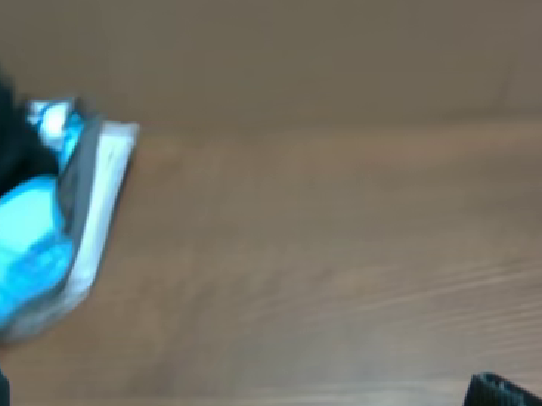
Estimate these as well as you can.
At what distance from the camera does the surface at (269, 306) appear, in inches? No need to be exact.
Its depth is about 17 in.

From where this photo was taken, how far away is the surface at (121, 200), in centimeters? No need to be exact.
Maybe 55 cm.

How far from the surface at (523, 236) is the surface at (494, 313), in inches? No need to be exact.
Around 4 in, point to point.

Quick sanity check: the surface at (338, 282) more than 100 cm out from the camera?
no

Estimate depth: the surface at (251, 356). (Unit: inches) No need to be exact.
Close to 16 in.

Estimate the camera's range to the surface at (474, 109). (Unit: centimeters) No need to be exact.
I'd estimate 67 cm.

